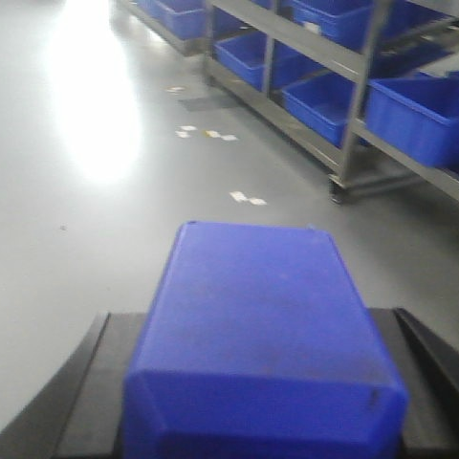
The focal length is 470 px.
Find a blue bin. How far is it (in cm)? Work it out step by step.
Location: (261, 360)
Opposite edges: (139, 340), (381, 340)
Span in the image = 381 - 139 = 242 px
Physical span: about 4.3 cm
Distance from the camera = focal length * physical span / span in the image = 470 * 4.3 / 242 = 8.4 cm
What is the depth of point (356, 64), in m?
1.800
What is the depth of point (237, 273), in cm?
10.3
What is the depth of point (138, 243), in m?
1.658
